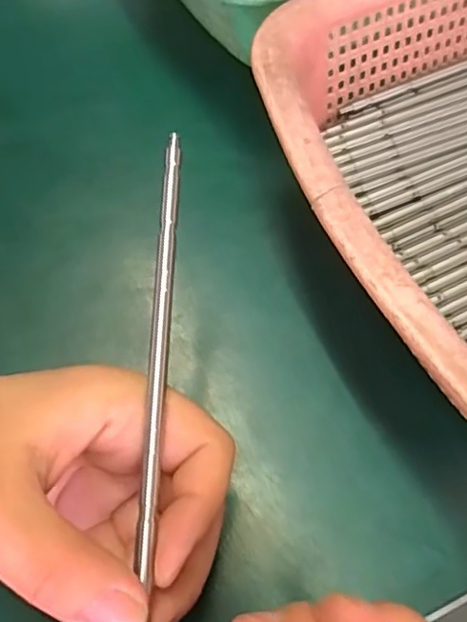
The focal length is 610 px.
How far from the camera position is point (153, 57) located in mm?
347

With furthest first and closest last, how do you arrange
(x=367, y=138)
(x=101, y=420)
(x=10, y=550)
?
(x=367, y=138), (x=101, y=420), (x=10, y=550)

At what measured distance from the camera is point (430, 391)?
24.3cm

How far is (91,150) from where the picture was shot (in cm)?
31.4

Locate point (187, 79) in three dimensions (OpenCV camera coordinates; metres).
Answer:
(-0.025, -0.131, 0.336)

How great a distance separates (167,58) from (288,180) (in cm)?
11.6

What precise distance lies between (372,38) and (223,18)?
0.08 metres

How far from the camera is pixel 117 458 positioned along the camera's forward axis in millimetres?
192

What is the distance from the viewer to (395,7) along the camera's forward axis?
0.26 meters

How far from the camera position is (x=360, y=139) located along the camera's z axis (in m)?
0.28

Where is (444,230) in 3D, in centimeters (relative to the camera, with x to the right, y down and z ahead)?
(9.3, -3.6, 26.1)

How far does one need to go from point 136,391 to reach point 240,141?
0.547 feet

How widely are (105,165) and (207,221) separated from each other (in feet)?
0.21

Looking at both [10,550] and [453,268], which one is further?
[453,268]

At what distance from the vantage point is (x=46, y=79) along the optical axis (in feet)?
1.11

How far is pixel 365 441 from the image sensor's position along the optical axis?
0.796 ft

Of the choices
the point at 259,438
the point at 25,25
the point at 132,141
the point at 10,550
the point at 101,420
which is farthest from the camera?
the point at 25,25

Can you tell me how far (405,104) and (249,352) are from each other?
14.7 cm

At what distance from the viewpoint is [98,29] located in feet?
1.18

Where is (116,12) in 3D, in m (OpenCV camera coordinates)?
(-0.071, -0.184, 0.367)

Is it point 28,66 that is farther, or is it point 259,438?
point 28,66

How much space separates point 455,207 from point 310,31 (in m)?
0.10

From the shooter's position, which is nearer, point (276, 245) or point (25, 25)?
point (276, 245)
